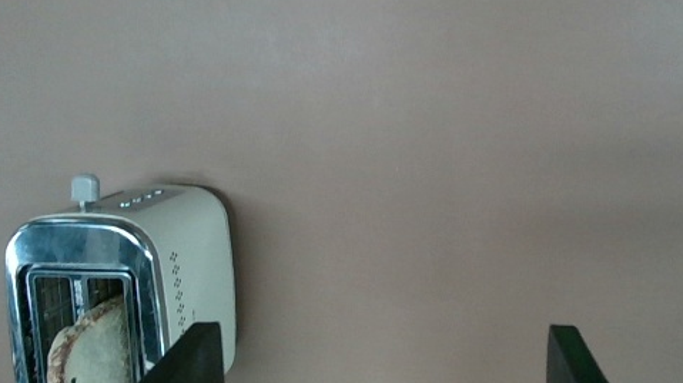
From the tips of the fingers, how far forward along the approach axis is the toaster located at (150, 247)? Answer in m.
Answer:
0.340 m
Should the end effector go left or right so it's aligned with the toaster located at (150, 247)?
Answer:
Left
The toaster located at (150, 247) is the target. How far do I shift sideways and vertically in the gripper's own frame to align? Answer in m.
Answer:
Left: 0.239 m, down: 0.058 m
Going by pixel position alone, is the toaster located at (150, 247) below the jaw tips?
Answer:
No
